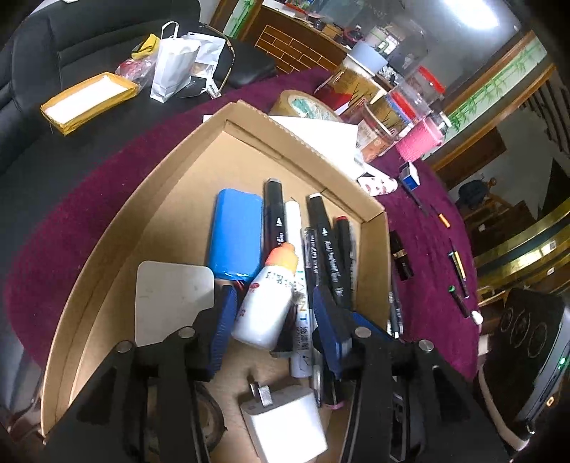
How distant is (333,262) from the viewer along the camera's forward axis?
0.175 meters

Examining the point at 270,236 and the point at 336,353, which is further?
the point at 270,236

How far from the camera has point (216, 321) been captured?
0.283 feet

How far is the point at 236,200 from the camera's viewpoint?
0.155 meters

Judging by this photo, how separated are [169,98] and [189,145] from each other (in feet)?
2.302

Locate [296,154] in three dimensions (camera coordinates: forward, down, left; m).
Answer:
(0.205, -0.079, -0.022)

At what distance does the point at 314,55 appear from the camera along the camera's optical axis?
87.0 cm

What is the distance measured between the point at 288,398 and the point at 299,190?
183mm

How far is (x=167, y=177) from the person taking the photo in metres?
0.134

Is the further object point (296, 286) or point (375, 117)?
point (375, 117)

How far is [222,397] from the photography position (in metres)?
0.109

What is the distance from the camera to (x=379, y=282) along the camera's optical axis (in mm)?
188

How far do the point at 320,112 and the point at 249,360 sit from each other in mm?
301

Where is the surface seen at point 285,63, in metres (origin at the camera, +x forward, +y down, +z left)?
(0.969, -0.972, -0.061)

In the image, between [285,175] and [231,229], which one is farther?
[285,175]

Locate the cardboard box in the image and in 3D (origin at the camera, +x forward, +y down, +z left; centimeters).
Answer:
[107,246], at (9.2, 0.6, 8.9)

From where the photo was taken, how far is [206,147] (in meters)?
0.183

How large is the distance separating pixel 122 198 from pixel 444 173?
17.342 feet

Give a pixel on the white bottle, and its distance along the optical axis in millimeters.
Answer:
(265,308), 114 millimeters
